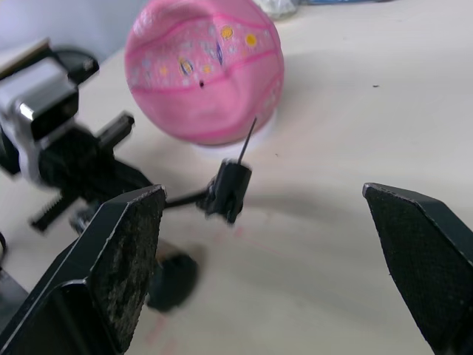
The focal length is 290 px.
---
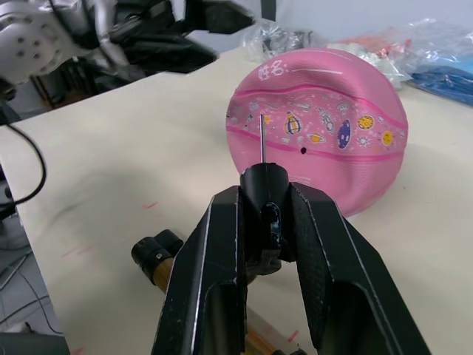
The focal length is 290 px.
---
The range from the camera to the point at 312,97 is 26.6 cm.
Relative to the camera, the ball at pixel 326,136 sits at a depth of 26.6 cm.
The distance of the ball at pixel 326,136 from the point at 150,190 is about 23.8 cm.
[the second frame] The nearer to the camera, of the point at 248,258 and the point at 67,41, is the point at 248,258.
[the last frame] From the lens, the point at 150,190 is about 38.8 cm away.
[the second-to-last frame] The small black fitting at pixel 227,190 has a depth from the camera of 17.1 cm.
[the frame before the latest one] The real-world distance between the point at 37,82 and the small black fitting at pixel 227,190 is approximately 14.5 cm.
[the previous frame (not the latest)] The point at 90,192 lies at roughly 23.6 cm from the camera.
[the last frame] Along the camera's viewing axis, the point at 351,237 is 6.6 cm out.
